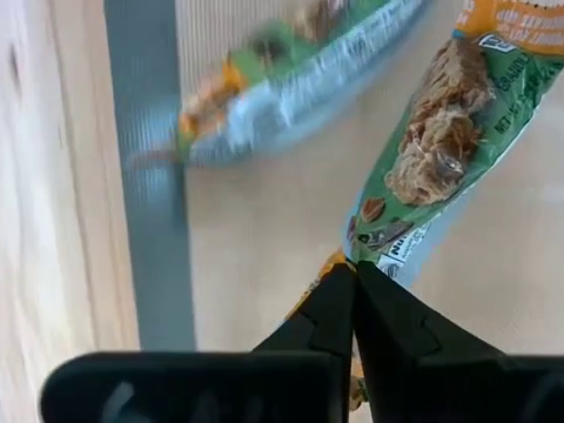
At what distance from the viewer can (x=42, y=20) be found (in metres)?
0.155

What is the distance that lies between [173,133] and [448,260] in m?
0.140

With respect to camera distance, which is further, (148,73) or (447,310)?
(447,310)

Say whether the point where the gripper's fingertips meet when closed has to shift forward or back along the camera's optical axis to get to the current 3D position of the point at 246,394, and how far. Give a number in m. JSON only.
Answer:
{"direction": "back", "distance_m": 0.072}

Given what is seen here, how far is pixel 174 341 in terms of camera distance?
7.39 inches

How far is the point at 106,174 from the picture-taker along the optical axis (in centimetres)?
16.9

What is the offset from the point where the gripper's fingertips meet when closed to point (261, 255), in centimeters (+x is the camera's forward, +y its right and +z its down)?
(7.1, -3.0, 0.0)

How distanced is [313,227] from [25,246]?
0.126 meters

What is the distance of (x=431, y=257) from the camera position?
179 mm

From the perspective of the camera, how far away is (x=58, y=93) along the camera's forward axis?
161 millimetres

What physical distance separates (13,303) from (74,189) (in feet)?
0.201

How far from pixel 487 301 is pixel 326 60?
5.63 inches

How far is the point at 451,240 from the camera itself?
0.583 feet

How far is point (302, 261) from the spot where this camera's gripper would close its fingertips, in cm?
7.2

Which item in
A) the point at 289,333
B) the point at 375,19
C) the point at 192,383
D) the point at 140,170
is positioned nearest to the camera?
the point at 192,383

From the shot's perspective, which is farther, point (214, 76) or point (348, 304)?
point (214, 76)

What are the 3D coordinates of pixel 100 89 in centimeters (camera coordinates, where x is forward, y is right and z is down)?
(16.1, -7.2, -4.9)

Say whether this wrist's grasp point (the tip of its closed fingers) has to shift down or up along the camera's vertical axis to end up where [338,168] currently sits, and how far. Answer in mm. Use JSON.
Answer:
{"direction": "up", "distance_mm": 39}

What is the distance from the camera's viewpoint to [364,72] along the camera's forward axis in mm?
155

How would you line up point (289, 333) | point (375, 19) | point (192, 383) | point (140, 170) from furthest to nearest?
point (140, 170)
point (375, 19)
point (289, 333)
point (192, 383)

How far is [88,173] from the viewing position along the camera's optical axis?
16.8cm

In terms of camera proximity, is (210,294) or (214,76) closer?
(214,76)

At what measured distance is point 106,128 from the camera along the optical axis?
16.4 centimetres

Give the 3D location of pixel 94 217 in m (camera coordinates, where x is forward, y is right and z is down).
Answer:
(0.173, -0.080, 0.003)

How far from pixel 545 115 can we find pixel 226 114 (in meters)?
0.144

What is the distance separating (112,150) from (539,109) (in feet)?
0.623

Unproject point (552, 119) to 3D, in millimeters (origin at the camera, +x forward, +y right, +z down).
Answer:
(164, 126, -43)
